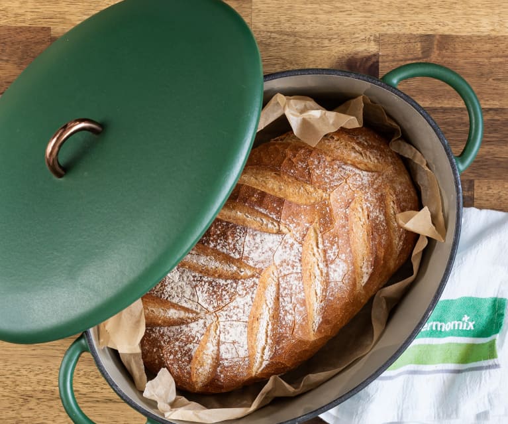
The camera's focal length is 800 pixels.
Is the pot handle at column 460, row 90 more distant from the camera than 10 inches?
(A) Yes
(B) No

A

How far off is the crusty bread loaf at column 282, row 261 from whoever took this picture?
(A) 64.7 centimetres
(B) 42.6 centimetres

A

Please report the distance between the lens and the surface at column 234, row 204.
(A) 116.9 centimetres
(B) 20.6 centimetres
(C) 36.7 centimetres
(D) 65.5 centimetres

D

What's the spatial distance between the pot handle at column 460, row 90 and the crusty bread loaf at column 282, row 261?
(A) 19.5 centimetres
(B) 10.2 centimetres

A

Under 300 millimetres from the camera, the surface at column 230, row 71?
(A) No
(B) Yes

A

